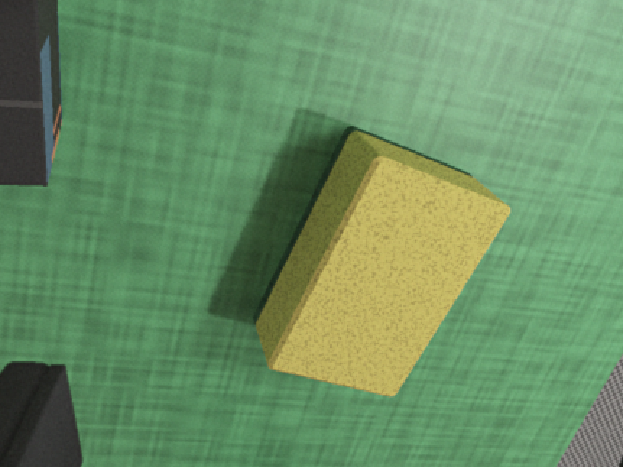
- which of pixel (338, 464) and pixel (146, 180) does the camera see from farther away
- pixel (338, 464)
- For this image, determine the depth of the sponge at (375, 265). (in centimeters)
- ~27.8 cm
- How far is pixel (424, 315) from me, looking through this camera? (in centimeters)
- ~29.7 cm
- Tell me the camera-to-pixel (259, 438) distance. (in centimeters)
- ~36.2 cm
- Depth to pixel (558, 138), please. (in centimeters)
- ~32.1 cm
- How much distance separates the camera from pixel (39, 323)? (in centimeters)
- ~29.6 cm
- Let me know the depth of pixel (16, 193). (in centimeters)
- ~26.7 cm
